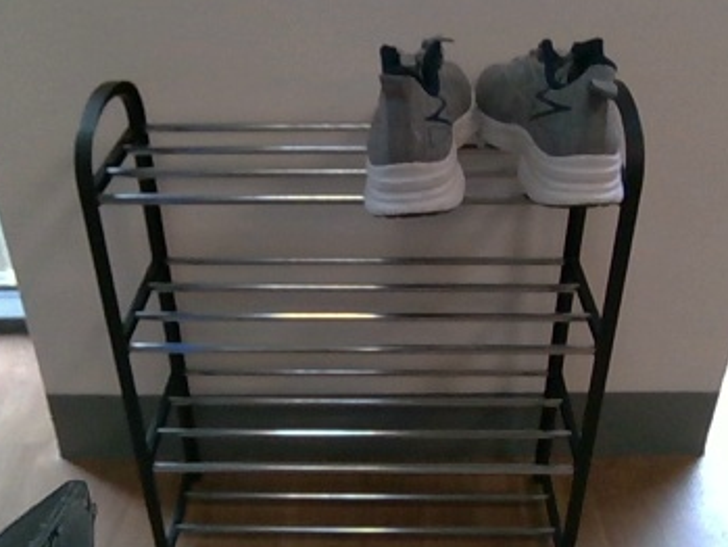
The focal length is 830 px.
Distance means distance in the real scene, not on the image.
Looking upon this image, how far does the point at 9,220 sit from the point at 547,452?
2.403ft

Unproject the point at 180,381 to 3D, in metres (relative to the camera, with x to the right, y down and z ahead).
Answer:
(-0.232, 0.137, 1.049)

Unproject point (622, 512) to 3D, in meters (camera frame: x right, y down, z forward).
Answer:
(0.335, 0.309, 1.052)

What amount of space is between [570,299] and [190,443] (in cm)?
52.8

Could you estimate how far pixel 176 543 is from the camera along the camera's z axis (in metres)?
0.999

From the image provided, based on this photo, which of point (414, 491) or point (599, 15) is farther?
point (414, 491)

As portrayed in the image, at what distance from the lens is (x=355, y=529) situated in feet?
3.260

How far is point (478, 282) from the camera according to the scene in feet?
3.289

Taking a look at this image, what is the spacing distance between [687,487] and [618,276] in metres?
0.515

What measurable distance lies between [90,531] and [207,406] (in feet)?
3.339

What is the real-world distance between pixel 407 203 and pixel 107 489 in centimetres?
65.0

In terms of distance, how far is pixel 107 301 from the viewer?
75.8 cm

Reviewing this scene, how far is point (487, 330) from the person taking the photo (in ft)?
3.442

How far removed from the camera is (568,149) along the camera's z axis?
2.173 ft

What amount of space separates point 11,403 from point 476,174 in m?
0.828

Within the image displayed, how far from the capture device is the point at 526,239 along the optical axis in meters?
0.967

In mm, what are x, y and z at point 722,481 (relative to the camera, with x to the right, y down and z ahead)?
(489, 283, 1109)

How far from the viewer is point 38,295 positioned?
3.355 ft

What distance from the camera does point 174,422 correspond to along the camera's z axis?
1080 mm
